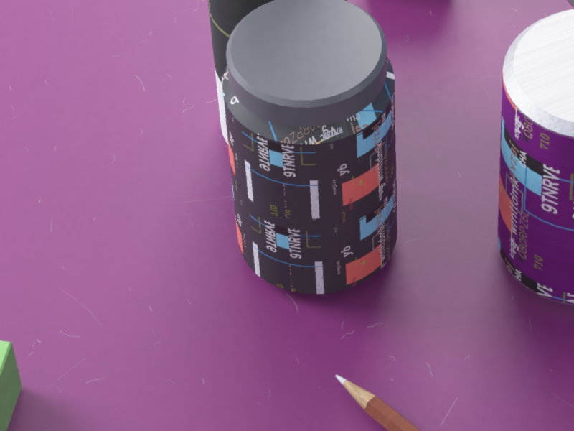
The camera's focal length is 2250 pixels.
Figure out whether the spot at (435, 83) or the jar at (312, 144) is nearer the camera. the jar at (312, 144)
Order the spot at (161, 29) and the spot at (276, 1) by distance to the camera: which is closest? the spot at (276, 1)
Report the depth value at the spot at (359, 57). Use cm. about 88.6 cm
Give the 3D distance separating the spot at (276, 1) and the jar at (312, 144). Use cm. about 6.5 cm
More than 220 cm between the camera and the spot at (87, 335)? Return a boolean. false
depth from camera for the spot at (516, 279)
Use cm. about 95.6 cm
